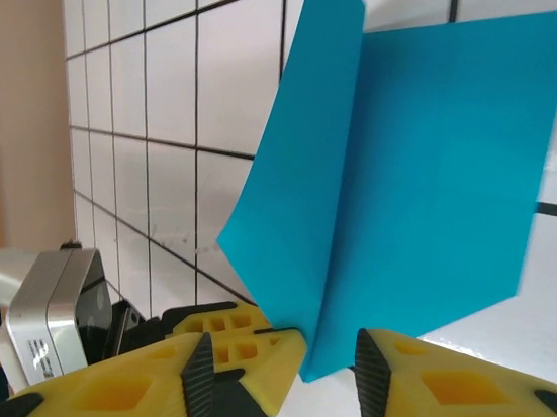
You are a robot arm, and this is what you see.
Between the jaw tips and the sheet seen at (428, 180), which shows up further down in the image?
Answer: the jaw tips
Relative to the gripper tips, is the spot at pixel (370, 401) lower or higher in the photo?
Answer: lower
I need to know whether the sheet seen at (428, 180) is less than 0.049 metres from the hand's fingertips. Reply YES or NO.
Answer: NO
